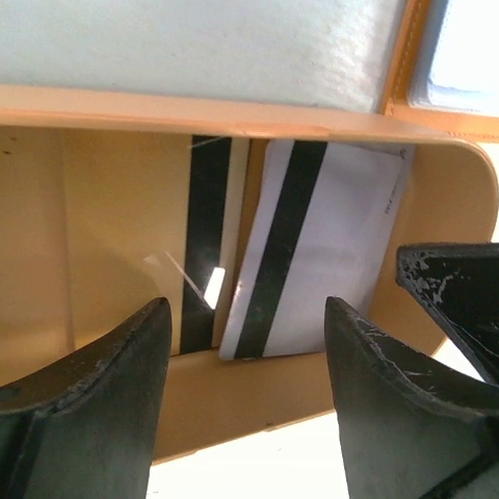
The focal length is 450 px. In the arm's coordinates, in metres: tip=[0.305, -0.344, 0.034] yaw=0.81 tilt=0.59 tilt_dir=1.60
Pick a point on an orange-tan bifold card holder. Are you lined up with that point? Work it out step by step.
Orange-tan bifold card holder: at (482, 129)
Going straight down, the gripper lands at: (230, 286)
Gap right in the image ≈ 0.121 m
Gap up in the image ≈ 0.043 m
Image right, in the arm's axes = (cos(yaw), sin(yaw)) = (cos(0.81), sin(0.81)) = (0.689, 0.724)
Image up, in the arm's axes = (-sin(yaw), cos(yaw)) = (-0.724, 0.689)
Move = gap right × image right + gap up × image up = 0.121 × (0.689, 0.724) + 0.043 × (-0.724, 0.689) = (0.052, 0.117) m
Goal = tip + move = (0.305, -0.344) + (0.052, 0.117) = (0.357, -0.227) m
Distance to move = √(0.052² + 0.117²) = 0.128 m
Lined up (within 0.02 m)? 0.128 ≥ 0.02, so no
